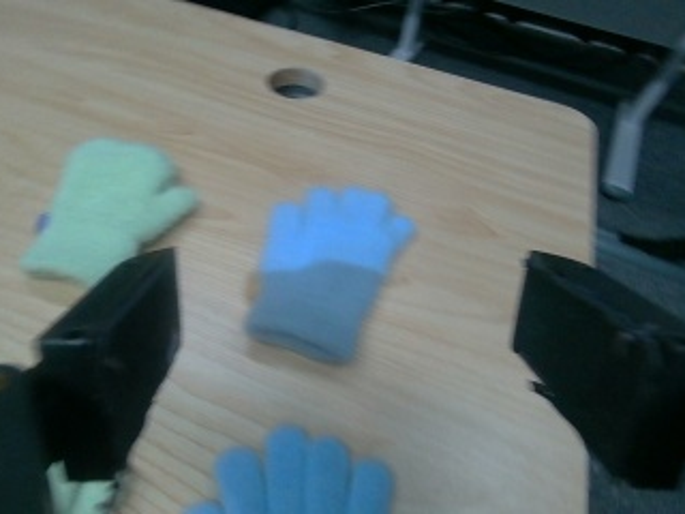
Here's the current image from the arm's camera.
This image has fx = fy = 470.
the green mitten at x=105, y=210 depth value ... 25.7 centimetres
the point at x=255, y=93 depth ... 38.3 centimetres
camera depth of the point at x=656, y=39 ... 135.6 centimetres
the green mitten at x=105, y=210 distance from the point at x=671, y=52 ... 160.9 centimetres
